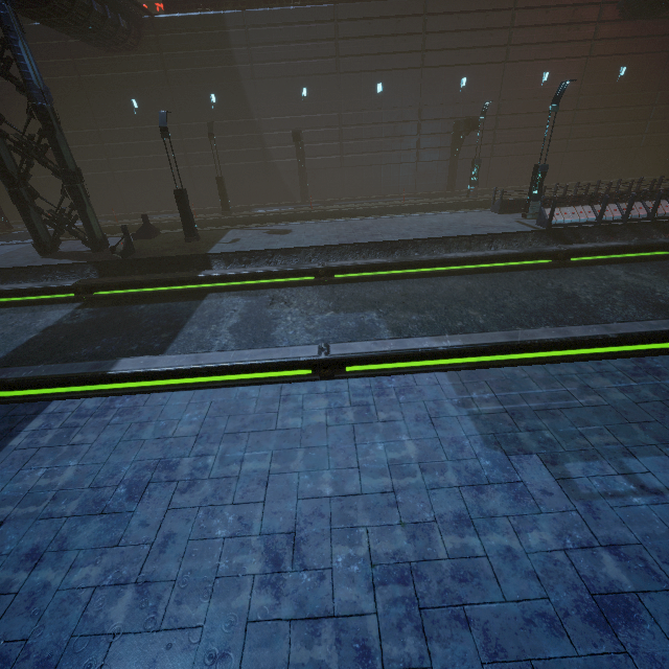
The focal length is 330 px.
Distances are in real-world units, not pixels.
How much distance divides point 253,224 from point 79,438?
17107 millimetres

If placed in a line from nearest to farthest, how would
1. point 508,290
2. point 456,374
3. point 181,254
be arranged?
point 456,374
point 508,290
point 181,254

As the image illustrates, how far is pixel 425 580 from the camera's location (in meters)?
3.42

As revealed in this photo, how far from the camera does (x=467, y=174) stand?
90.3 feet

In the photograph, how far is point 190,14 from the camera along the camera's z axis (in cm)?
2191

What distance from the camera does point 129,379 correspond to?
26.7ft

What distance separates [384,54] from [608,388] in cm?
2721

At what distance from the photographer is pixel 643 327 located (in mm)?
8078

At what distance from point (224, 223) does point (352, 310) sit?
45.3 feet

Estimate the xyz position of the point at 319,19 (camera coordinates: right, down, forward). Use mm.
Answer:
(-1010, -20993, 22281)

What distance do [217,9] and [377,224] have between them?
1888cm

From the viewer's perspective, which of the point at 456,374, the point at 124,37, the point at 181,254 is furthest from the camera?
the point at 124,37

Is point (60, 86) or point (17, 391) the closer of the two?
point (17, 391)

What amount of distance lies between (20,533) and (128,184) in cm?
2976

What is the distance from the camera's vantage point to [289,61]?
2345cm

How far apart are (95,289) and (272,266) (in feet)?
24.1

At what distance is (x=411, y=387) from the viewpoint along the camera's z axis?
610cm

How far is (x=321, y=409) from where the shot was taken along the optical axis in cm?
573

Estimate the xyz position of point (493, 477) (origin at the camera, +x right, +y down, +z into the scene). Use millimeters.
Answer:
(2098, 1878, 4402)

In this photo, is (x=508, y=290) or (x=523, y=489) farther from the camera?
(x=508, y=290)

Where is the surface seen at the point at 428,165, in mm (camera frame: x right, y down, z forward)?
(7578, -13674, 27094)

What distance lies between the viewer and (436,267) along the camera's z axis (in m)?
14.0

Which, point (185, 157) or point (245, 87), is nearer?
point (245, 87)
